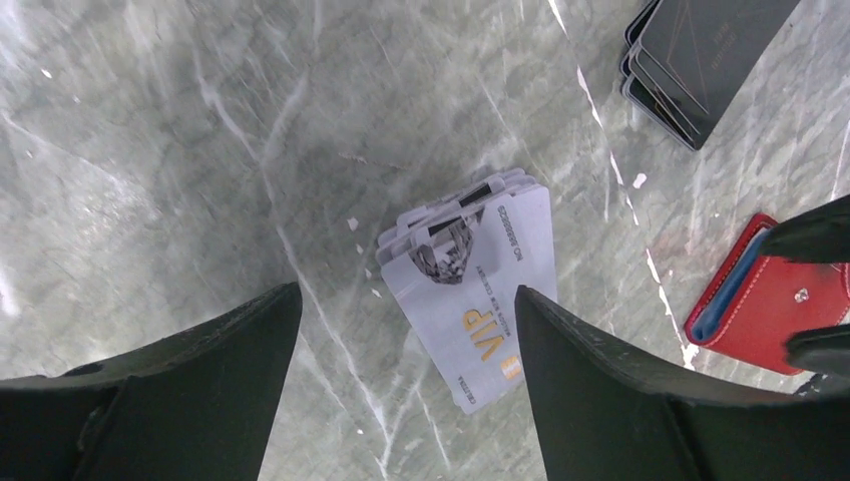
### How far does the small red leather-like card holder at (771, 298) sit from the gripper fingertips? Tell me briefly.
It's 8.3in.

